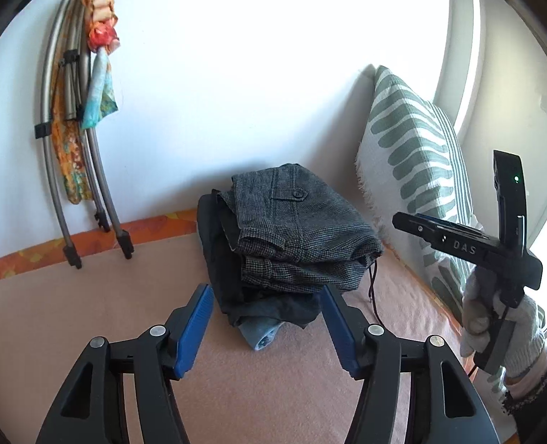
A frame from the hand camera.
> What is the depth value of the spot at column 388, row 137? Answer in a sentence.
I'd say 18.1 in.
> Is the spot at column 121, row 306 nearer the camera than the spot at column 437, row 328, or is it the reverse? Answer in a sentence.
The spot at column 121, row 306 is the nearer one.
> What's the camera's distance to the spot at column 363, row 183? Answer in a sentence.
The camera is 21.3 in from the spot at column 363, row 183.
